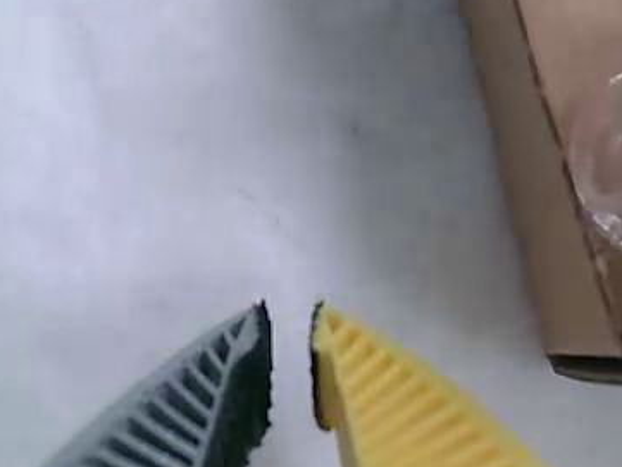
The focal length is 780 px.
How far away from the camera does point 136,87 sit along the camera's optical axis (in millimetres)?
171

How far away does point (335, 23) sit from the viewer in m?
0.170

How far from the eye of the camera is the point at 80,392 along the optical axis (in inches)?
6.37

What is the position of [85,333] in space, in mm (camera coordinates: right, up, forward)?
(-47, -21, 163)

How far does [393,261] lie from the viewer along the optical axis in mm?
162

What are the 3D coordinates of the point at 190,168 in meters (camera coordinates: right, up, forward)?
(-0.026, 0.014, 0.167)

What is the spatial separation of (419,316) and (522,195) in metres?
0.033

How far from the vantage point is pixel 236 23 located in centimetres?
17.2

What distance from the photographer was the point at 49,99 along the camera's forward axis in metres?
0.171

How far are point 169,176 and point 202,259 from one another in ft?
0.064

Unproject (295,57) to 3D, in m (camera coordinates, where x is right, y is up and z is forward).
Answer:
(-0.003, 0.039, 0.170)

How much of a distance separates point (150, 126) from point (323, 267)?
0.160 ft

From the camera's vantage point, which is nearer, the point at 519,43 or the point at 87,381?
the point at 519,43

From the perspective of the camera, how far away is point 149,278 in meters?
0.164

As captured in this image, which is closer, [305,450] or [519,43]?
[519,43]

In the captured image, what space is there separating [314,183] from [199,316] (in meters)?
0.037

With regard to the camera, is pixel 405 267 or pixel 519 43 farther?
pixel 405 267

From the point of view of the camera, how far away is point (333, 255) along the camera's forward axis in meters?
0.163

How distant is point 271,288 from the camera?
16.2 centimetres

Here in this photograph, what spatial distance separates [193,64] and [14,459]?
0.294 ft
